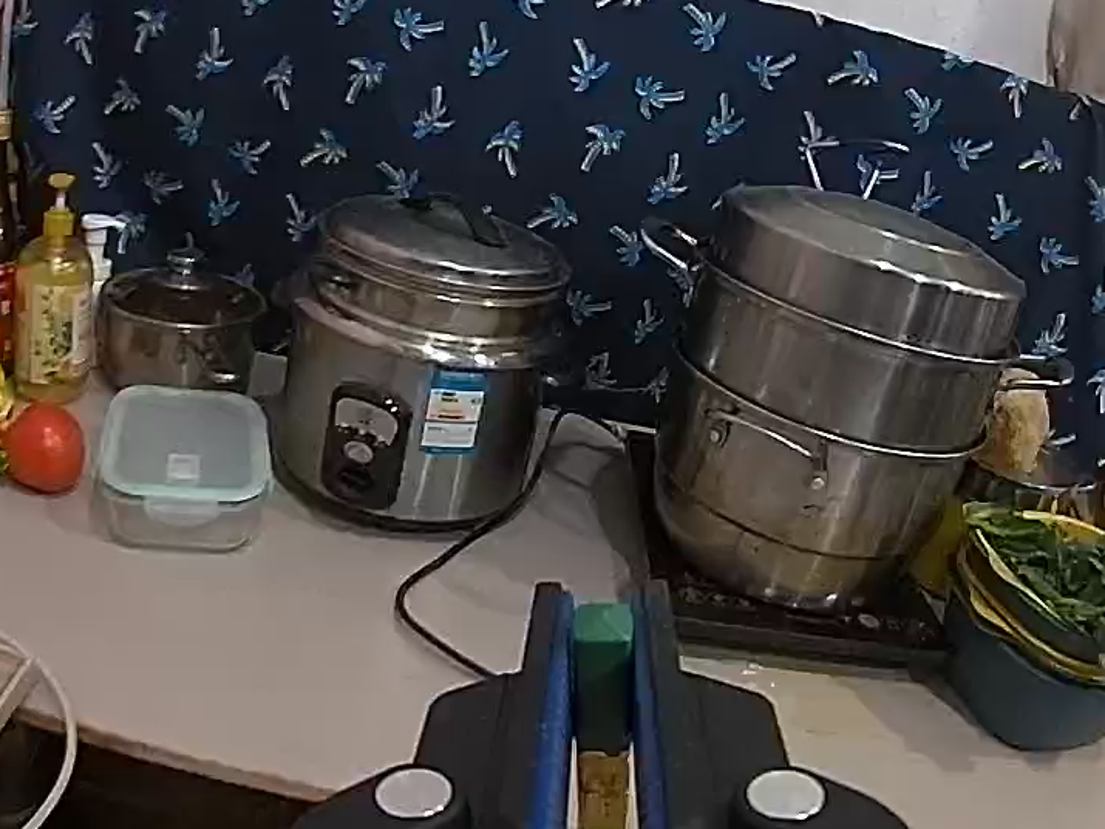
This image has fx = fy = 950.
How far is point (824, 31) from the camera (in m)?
0.963
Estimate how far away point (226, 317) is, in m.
0.927
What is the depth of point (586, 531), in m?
0.925
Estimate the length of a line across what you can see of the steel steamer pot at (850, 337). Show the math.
Real size ≈ 27.2 cm
Opposite edges: (666, 398), (991, 398)
Size in pixels = 991 - 666 = 325 px
